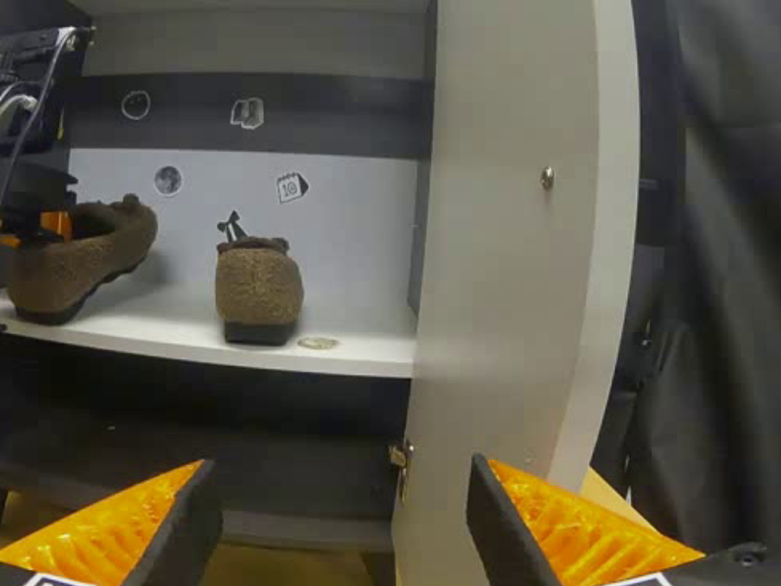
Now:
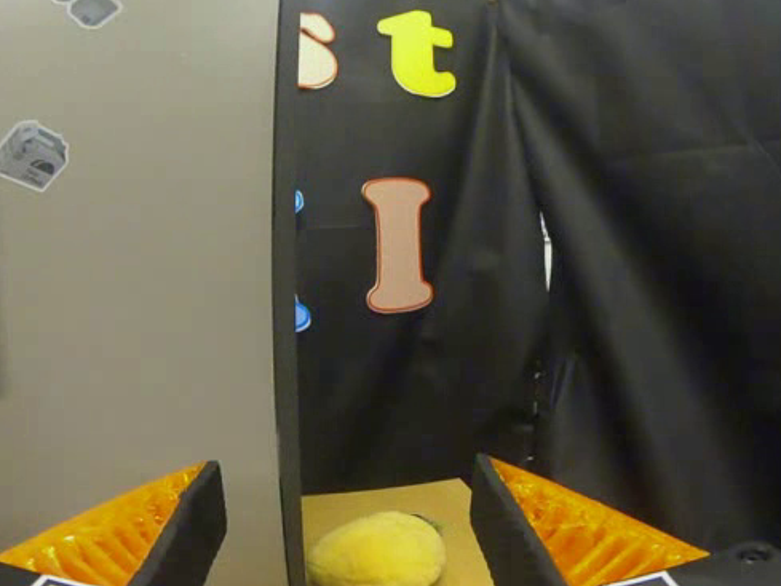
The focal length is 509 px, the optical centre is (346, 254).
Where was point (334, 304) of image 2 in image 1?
hidden
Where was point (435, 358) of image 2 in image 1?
hidden
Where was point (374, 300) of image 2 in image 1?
hidden
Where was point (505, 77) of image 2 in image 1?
hidden
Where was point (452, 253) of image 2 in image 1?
hidden
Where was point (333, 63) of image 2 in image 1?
hidden
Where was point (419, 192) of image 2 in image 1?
hidden
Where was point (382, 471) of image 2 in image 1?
hidden
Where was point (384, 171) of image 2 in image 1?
hidden
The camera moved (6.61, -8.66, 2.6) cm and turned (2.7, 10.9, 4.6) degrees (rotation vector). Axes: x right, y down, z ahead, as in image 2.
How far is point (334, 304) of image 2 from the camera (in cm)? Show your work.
In image 1: hidden, so can't triangulate
Depth by eye ~ 104.6 cm
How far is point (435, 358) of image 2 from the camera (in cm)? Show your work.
In image 1: hidden, so can't triangulate
Depth by eye ~ 113.2 cm
